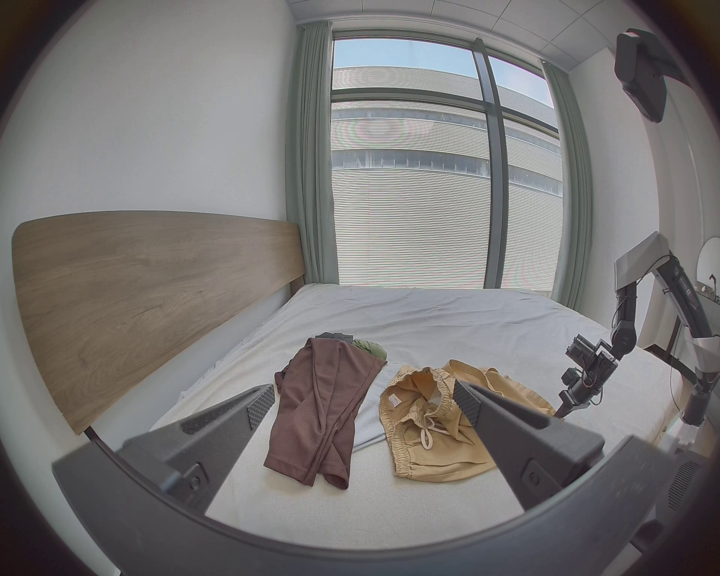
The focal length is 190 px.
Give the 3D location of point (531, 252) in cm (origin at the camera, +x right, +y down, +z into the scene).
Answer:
(155.3, -32.5, 138.1)

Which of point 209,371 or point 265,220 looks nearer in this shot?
point 209,371

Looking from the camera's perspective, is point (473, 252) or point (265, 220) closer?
point (265, 220)

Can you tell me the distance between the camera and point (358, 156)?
136.3 centimetres

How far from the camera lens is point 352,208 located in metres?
1.463

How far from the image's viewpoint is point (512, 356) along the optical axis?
56.1 centimetres

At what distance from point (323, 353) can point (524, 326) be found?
0.939 m

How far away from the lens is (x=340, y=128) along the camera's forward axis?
1308mm

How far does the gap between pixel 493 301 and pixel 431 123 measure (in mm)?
1483

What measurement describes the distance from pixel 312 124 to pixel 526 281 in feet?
7.259

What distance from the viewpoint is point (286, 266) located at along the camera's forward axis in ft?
3.865

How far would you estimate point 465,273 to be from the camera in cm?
156.5

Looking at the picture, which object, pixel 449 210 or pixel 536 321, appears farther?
pixel 449 210

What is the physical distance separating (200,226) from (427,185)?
1.514m

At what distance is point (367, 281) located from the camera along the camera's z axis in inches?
62.82

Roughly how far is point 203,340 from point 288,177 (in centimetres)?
125.3

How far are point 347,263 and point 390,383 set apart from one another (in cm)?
122.6

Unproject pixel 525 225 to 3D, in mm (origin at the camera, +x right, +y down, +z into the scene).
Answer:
(1452, -547, 1332)

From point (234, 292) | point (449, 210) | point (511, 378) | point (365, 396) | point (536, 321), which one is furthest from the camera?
point (449, 210)

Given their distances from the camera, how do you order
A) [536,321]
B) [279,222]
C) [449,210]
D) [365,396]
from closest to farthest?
[365,396] → [536,321] → [279,222] → [449,210]

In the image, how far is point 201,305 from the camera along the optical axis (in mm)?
514

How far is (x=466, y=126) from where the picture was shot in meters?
1.237

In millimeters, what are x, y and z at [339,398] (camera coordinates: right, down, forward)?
(-45, 252, 409)
